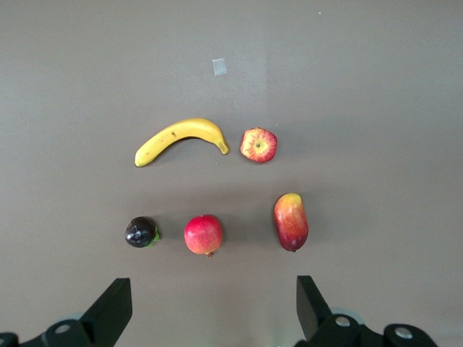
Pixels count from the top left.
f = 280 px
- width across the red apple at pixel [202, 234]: 7.5 centimeters.
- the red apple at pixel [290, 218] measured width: 6.0 centimeters.
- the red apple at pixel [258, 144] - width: 6.6 centimeters.
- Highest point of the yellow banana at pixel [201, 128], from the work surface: 3.7 centimeters.
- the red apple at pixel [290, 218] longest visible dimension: 11.4 centimeters.
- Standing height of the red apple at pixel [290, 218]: 5.3 centimeters.
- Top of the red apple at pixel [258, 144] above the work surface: 6.0 centimeters.
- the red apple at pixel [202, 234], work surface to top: 6.4 centimeters.
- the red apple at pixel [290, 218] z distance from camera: 55.2 centimeters.
